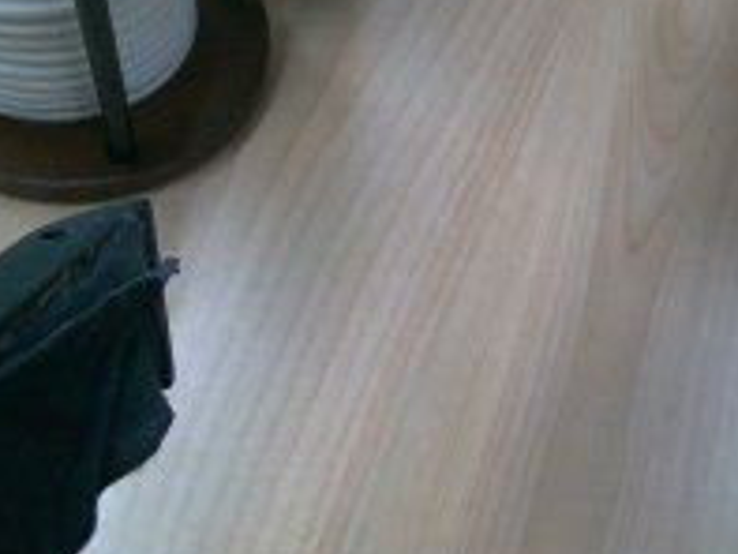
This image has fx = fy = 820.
Question: Checking: how far is the surface at <503, 492> from my camera right now? Answer in a sentence.
Answer: The range from the camera to the surface at <503, 492> is 219 mm.

Question: Quick one: depth of the surface at <290, 215>? Answer in a sentence.
Answer: In this image, the depth of the surface at <290, 215> is roughly 245 mm.

Question: Depth of the surface at <196, 110> from the viewer? Answer in a sentence.
Answer: The distance between the camera and the surface at <196, 110> comes out to 243 mm.

Question: Has the surface at <391, 439> got more than 300 mm of space between it and the camera? Answer yes or no.
Answer: No

Question: Camera distance of the surface at <357, 174>? Answer in a sentence.
Answer: The estimated depth of the surface at <357, 174> from the camera is 254 mm.

Question: what depth is the surface at <672, 383> at
Answer in a sentence.
Answer: Measured from the camera, the surface at <672, 383> is 236 mm away.

Question: Taking depth into account, what's the distance between the surface at <672, 383> and the surface at <357, 174>? Answer in a sentence.
Answer: Between the surface at <672, 383> and the surface at <357, 174>, the distance is 115 mm.

Question: distance camera the surface at <181, 204>
Answer in a sentence.
Answer: The surface at <181, 204> has a depth from the camera of 243 mm.

